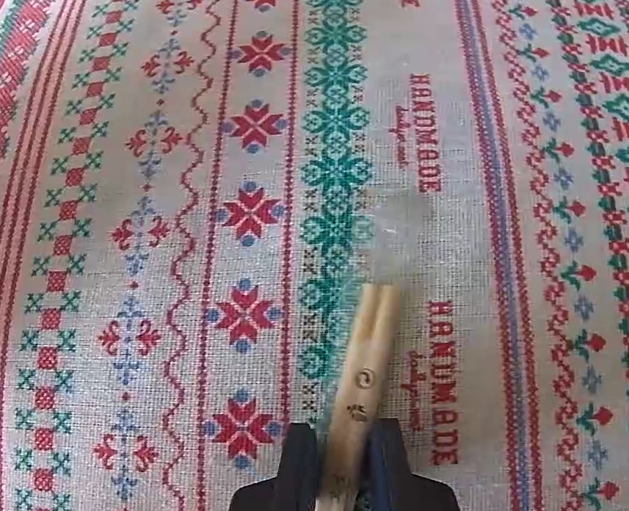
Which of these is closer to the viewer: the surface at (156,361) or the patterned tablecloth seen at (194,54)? the surface at (156,361)
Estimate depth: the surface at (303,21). 16.6 cm
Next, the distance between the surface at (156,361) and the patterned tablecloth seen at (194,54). 9.8 cm
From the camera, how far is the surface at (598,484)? 11.1 cm
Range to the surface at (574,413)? 11.8 cm
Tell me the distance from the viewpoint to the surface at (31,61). 17.2 cm
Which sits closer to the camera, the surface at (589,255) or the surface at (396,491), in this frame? the surface at (396,491)
